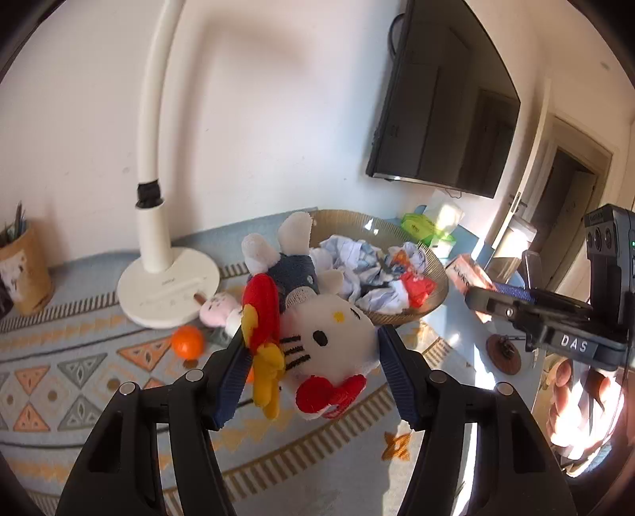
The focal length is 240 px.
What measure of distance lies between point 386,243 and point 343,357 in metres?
0.397

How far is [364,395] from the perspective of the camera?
243mm

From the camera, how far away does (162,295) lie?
27.3cm

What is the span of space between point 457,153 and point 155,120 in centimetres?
67.3

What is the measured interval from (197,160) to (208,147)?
0.086ft

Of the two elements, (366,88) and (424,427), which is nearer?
(424,427)

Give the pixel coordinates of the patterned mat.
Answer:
[79, 381]

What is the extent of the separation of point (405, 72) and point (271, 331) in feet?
1.487

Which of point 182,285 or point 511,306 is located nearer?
point 511,306

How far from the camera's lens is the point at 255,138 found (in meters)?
0.358

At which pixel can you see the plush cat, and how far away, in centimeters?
[318, 334], 9.4 centimeters

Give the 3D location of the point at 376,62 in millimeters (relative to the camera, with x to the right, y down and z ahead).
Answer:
(128, -420, 364)

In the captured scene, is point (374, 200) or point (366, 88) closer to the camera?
point (366, 88)

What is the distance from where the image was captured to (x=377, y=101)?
1.415 feet

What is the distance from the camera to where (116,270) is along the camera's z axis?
0.299m

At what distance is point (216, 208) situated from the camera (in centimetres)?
39.5

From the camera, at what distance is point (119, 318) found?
9.44 inches

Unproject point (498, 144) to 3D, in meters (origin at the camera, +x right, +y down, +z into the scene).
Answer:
(0.725, -0.475, 0.669)

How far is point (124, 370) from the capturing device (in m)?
0.190
